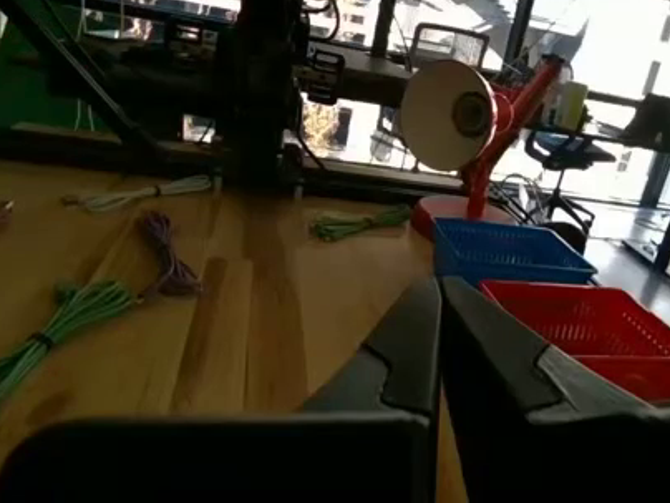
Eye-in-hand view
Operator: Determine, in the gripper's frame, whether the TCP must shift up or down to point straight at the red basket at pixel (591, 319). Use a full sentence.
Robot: In gripper coordinates, the vertical direction toward the red basket at pixel (591, 319) is down.
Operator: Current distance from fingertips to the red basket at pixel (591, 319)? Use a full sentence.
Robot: From the end effector fingertips to the red basket at pixel (591, 319) it is 0.428 metres.
